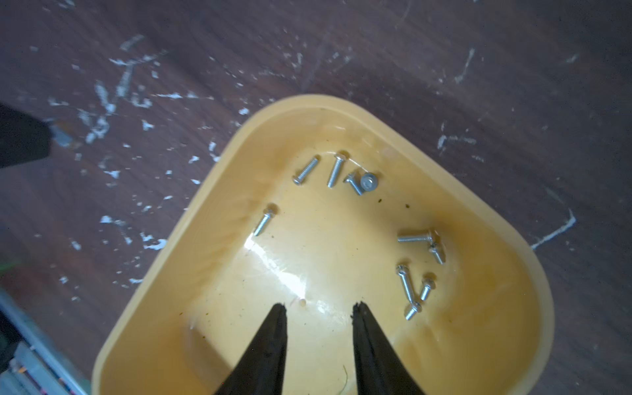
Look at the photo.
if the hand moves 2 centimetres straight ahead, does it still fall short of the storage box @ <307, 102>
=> Yes.
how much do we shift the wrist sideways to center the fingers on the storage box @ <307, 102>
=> 0.5 centimetres to the left.
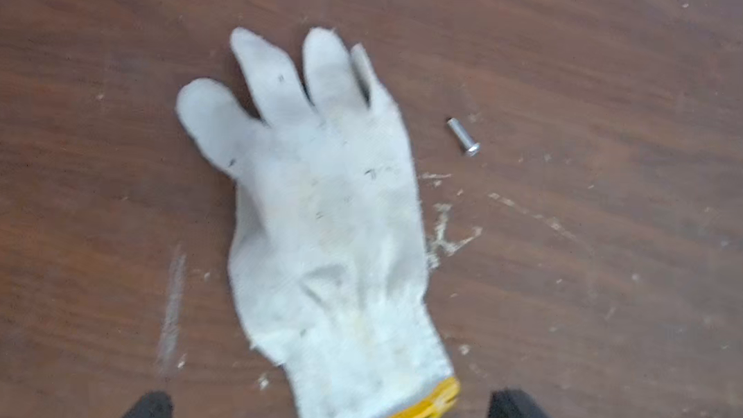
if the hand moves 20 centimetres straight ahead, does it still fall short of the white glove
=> No.
